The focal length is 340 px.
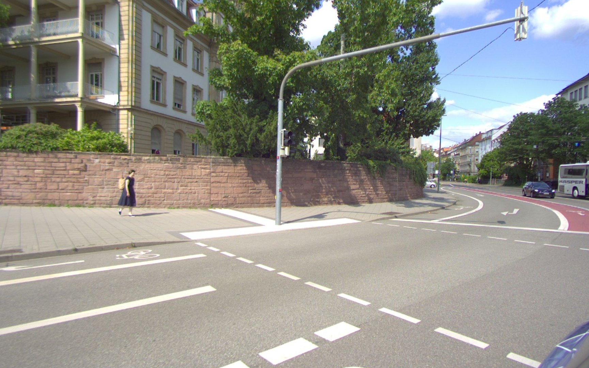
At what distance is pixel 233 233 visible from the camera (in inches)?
389

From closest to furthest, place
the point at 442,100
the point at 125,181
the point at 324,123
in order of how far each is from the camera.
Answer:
the point at 125,181, the point at 324,123, the point at 442,100

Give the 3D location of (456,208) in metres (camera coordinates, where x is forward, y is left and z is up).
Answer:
(19.59, -9.39, -1.37)

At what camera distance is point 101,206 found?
14208mm

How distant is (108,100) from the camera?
2622cm

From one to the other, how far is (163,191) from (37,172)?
4.92 meters

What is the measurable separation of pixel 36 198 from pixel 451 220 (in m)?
16.9

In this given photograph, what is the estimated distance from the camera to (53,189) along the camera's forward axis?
1391 cm

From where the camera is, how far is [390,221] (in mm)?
12987

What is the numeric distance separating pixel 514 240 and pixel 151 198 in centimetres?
1332

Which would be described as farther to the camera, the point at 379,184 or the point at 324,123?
the point at 379,184

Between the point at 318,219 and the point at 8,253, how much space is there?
9.18 meters

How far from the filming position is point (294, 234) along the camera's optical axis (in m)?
9.79

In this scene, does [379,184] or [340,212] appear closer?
[340,212]

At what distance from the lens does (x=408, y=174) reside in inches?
950

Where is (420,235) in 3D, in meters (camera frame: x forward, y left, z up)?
(9.68, -3.59, -1.42)

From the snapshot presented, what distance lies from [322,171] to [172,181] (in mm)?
7543

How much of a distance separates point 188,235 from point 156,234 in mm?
808

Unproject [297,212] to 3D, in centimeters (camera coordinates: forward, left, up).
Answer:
(1496, -14, -120)

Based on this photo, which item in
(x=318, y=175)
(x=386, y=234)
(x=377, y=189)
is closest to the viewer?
(x=386, y=234)

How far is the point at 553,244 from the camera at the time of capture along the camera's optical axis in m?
8.50

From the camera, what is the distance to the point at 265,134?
14.5 metres

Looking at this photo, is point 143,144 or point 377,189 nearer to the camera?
point 377,189
